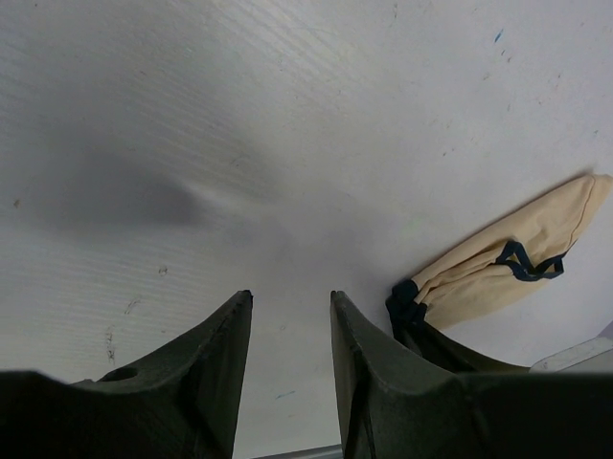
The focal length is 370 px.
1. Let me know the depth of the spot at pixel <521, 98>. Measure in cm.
21.9
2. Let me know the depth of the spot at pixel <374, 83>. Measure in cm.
16.7
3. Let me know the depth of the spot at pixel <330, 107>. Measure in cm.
16.3
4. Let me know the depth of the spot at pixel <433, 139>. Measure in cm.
20.4
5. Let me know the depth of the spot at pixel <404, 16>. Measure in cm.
15.5
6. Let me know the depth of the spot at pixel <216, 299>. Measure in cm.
19.6
